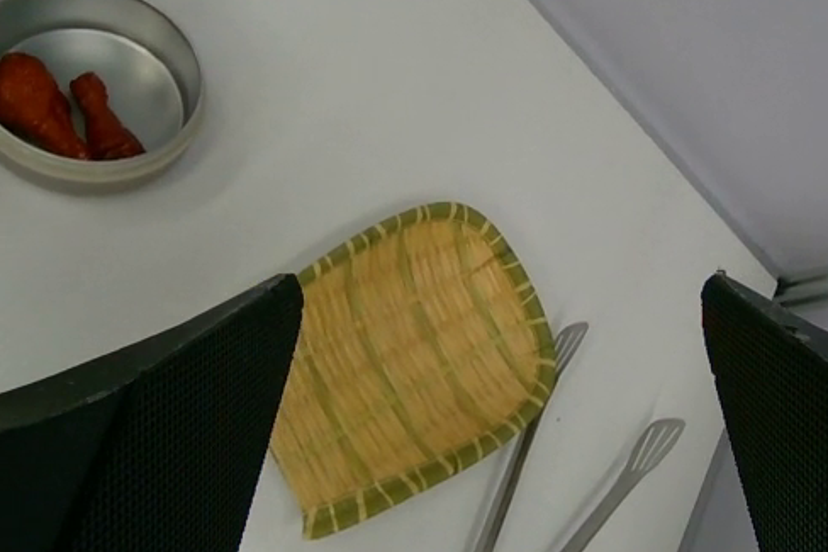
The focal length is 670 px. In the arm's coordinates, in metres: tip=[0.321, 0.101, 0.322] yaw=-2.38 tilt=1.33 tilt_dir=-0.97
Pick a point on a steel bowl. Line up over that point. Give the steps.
Steel bowl: pixel (82, 26)
Going straight down, the gripper lands at: (213, 404)
Offset right in the image: about -0.114 m
Offset up in the image: about 0.208 m
Image right, in the arm's axes = (cos(yaw), sin(yaw)) = (cos(-2.38), sin(-2.38)) = (-0.724, -0.690)
Image up, in the arm's axes = (-sin(yaw), cos(yaw)) = (0.690, -0.724)
Move = offset right * image right + offset up * image up = -0.114 * (-0.724, -0.690) + 0.208 * (0.690, -0.724) = (0.226, -0.072) m
Target = tip + move = (0.321, 0.101) + (0.226, -0.072) = (0.547, 0.029) m
Distance to move = sqrt(0.226^2 + (-0.072)^2) = 0.237 m
Lined up to begin with (within 0.02 m)? 0.237 >= 0.02, so no
